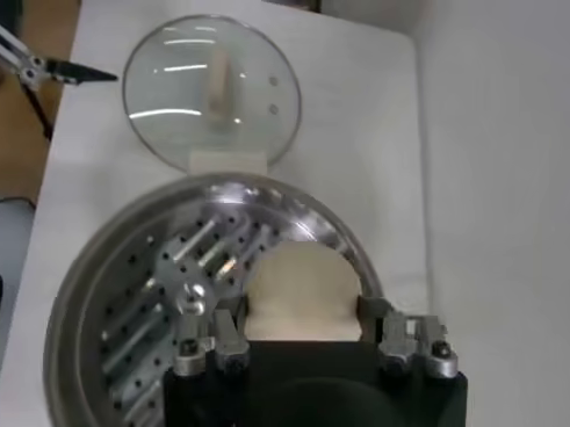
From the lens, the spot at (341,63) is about 677 mm away.
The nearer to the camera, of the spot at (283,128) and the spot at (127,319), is the spot at (127,319).
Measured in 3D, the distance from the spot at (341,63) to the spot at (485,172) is 311 mm.
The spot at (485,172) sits 537 mm from the camera.
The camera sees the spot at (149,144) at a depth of 562 mm.
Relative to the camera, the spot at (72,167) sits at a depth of 534 mm.
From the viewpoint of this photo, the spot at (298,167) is 610 mm away.
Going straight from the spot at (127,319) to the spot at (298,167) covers 348 mm.
